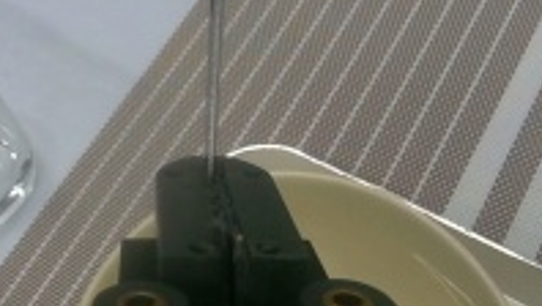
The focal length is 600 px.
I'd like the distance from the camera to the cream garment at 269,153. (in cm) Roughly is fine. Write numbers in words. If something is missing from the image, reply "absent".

absent

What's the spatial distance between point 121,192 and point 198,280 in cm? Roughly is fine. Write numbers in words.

twenty centimetres

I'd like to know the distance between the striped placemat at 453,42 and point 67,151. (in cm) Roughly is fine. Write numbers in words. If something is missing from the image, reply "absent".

eighteen centimetres

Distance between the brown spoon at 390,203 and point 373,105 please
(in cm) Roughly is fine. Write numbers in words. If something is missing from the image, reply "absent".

absent

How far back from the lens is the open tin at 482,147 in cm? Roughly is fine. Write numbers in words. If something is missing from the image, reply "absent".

absent

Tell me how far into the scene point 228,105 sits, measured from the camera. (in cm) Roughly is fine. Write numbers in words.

twenty-eight centimetres

